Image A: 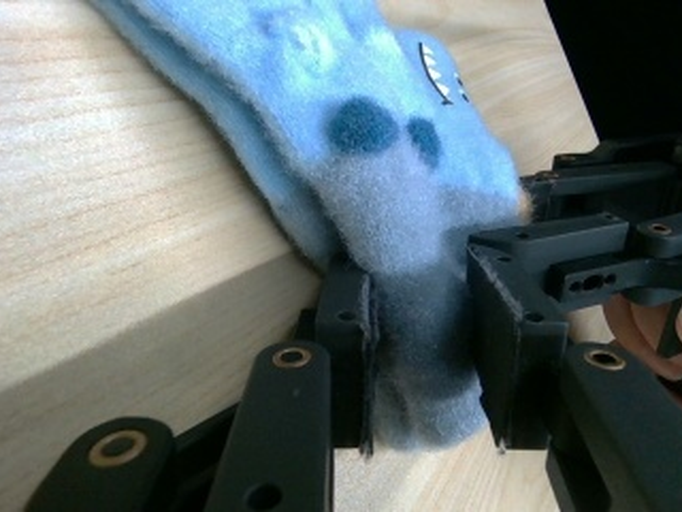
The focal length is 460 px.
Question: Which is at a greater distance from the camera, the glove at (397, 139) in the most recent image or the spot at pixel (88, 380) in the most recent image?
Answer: Looks like the glove at (397, 139) in the most recent image.

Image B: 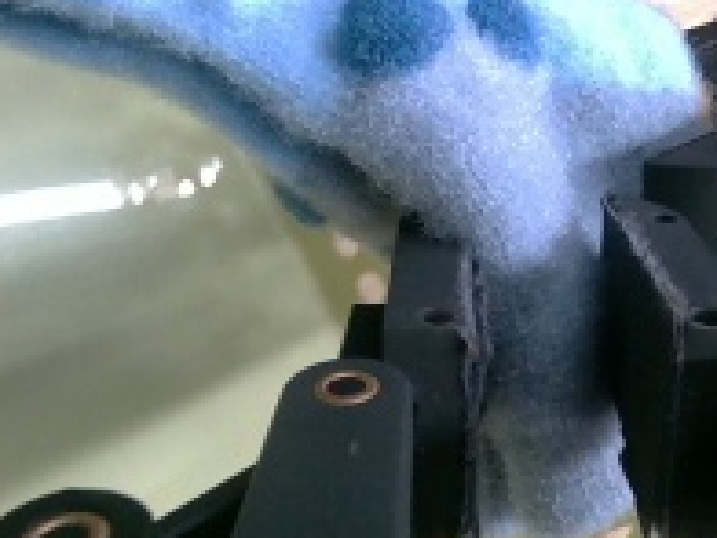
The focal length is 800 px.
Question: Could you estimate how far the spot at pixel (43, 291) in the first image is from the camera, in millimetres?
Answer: Its depth is about 70 millimetres.

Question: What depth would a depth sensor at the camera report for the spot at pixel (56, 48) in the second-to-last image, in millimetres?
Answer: It's roughly 80 millimetres from the lens.

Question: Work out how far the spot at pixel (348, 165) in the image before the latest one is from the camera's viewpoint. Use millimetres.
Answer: I'd estimate 85 millimetres.

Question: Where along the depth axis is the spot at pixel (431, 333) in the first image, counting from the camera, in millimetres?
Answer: The spot at pixel (431, 333) in the first image sits about 90 millimetres away.

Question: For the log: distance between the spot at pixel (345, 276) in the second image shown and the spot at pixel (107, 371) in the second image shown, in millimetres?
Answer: The distance is about 67 millimetres.

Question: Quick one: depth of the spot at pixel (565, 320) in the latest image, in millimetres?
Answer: It's 86 millimetres away.

